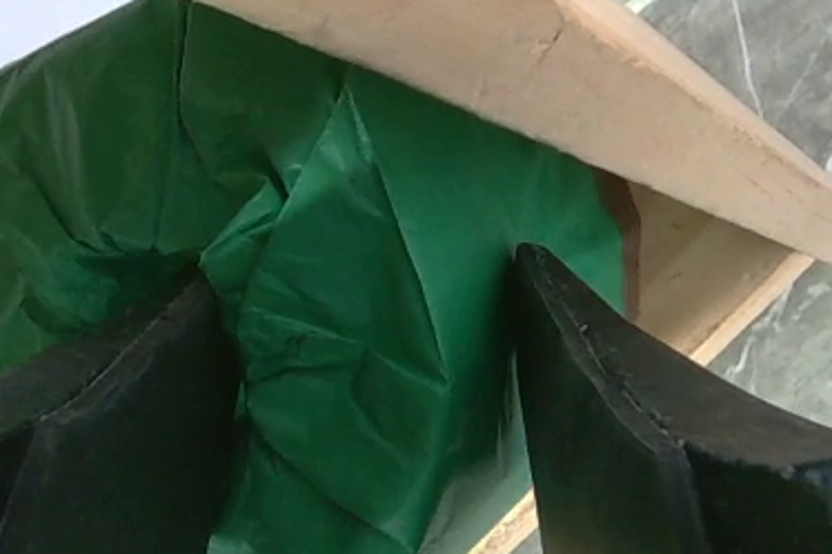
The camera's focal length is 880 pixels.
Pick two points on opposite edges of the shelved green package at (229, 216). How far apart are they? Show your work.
Real span ≈ 9.9 cm
Edge pixels: (89, 25), (470, 543)
Span in the image = sqrt((470 - 89)^2 + (543 - 25)^2) = 643 px
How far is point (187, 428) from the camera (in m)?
0.11
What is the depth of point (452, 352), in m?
0.12
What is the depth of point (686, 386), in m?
0.09
